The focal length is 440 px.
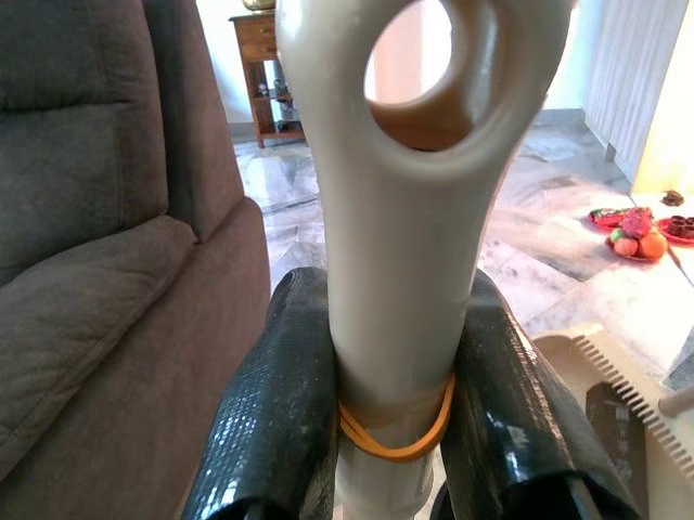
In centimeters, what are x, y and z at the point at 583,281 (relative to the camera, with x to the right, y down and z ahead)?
(70.8, 7.1, 134.1)

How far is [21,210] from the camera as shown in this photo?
2.109ft

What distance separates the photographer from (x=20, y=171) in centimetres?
63.3

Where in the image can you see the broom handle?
[396,228]

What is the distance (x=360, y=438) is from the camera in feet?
0.225

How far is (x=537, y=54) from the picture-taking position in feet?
0.211

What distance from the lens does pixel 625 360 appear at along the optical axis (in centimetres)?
47.5

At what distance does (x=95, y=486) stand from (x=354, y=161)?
0.619 metres

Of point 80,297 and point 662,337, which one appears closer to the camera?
point 80,297

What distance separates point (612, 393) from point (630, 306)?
35.71 inches

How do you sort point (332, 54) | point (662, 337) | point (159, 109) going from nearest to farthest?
point (332, 54)
point (159, 109)
point (662, 337)

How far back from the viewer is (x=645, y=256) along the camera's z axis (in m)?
1.380

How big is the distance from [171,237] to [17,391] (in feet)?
1.048

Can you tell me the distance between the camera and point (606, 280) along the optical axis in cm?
133.6

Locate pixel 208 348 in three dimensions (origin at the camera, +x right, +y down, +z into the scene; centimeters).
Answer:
(-25.0, 15.9, 77.6)

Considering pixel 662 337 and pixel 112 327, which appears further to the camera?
pixel 662 337

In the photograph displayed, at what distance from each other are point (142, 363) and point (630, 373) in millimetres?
597

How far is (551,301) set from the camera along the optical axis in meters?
1.280
